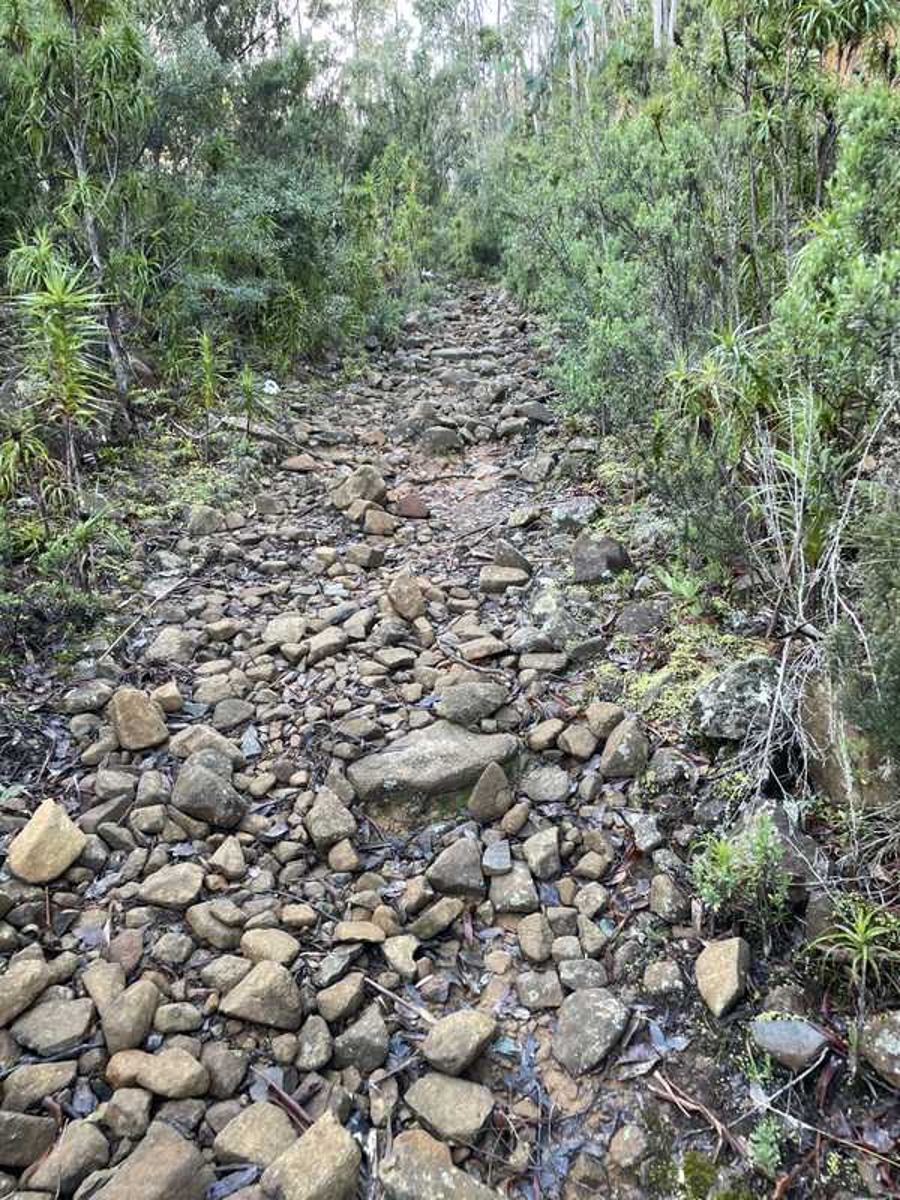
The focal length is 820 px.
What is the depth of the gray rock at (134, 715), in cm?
282.4
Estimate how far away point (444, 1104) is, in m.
1.807
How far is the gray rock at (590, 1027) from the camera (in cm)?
193.2
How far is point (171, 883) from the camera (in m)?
2.301
